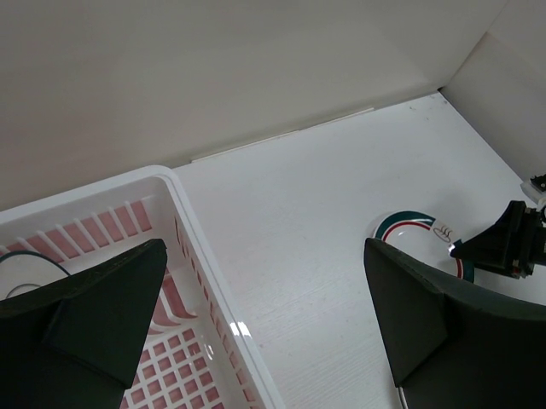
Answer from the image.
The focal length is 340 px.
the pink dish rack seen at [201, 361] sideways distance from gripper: left 0.090 m
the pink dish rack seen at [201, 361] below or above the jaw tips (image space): below
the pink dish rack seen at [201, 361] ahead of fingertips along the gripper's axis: 0.036 m
